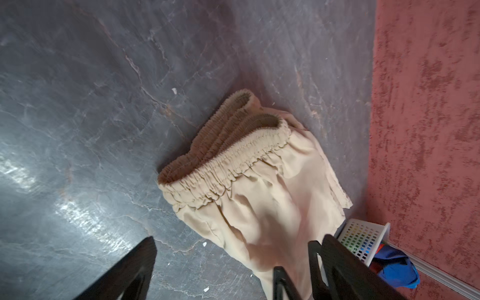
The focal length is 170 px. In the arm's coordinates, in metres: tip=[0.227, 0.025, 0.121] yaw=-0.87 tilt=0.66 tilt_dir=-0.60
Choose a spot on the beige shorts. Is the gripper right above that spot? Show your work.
Beige shorts: pixel (252, 188)
Spot straight below the gripper: (185, 188)
Offset right in the picture: about 0.073 m
Offset up in the picture: about -0.021 m
Picture right, in the arm's axes = (cos(yaw), sin(yaw)) = (cos(-0.87), sin(-0.87)) = (0.645, -0.764)
Picture up, in the arm's axes = (-sin(yaw), cos(yaw)) = (0.764, 0.645)
Move = offset right * picture right + offset up * picture up = 0.073 * (0.645, -0.764) + (-0.021) * (0.764, 0.645) = (0.031, -0.069) m
Goal = tip + move = (0.227, 0.025) + (0.031, -0.069) = (0.258, -0.044) m
Distance to move = sqrt(0.031^2 + (-0.069)^2) = 0.076 m
Lined up (within 0.02 m)? 0.076 >= 0.02, so no
